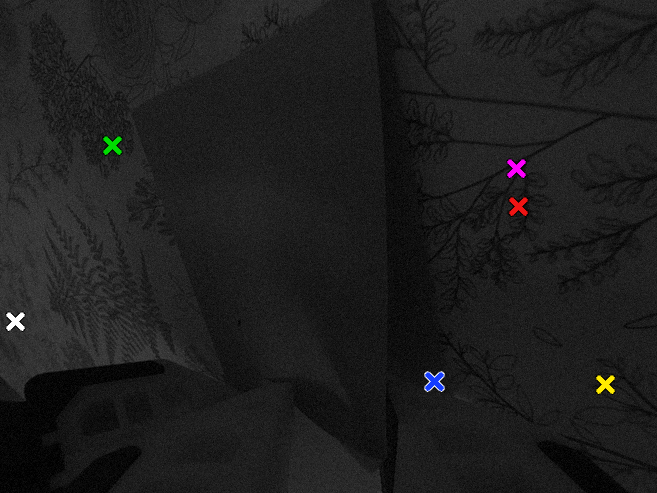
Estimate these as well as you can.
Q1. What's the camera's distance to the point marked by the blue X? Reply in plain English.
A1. In camera coordinates, the point marked by the blue X has a depth of 97 mm.

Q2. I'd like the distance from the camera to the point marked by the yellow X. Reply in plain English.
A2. In camera coordinates, the point marked by the yellow X has a depth of 75 mm.

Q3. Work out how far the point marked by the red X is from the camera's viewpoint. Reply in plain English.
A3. From the lens, the point marked by the red X is about 75 mm away.

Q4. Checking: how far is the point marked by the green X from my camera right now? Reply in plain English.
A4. Along the camera's viewing axis, the point marked by the green X is 159 mm out.

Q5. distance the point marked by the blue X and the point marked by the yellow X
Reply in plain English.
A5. Going straight from the point marked by the blue X to the point marked by the yellow X covers 35 mm.

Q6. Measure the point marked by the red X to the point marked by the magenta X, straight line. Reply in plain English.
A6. Between the point marked by the red X and the point marked by the magenta X, the distance is 7 mm.

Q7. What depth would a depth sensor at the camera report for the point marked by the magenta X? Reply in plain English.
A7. The z-distance from the camera to the point marked by the magenta X is 74 mm.

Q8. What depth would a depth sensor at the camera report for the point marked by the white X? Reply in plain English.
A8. The depth of the point marked by the white X is 354 mm.

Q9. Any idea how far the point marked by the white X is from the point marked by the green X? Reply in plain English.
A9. Straight-line distance, the point marked by the white X to the point marked by the green X: 296 mm.

